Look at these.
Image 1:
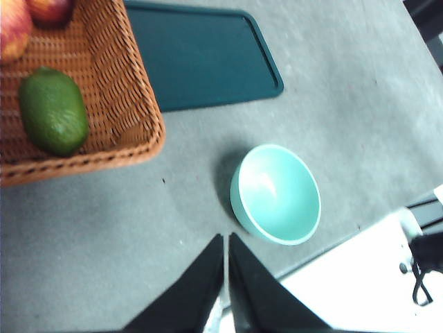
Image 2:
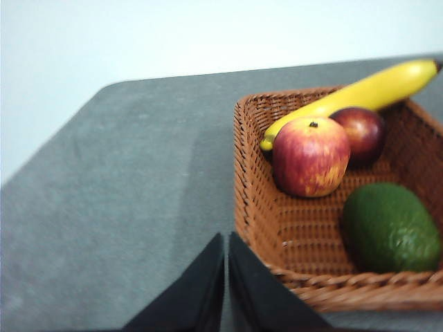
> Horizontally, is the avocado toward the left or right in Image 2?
Right.
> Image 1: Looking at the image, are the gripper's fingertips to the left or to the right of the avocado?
Right.
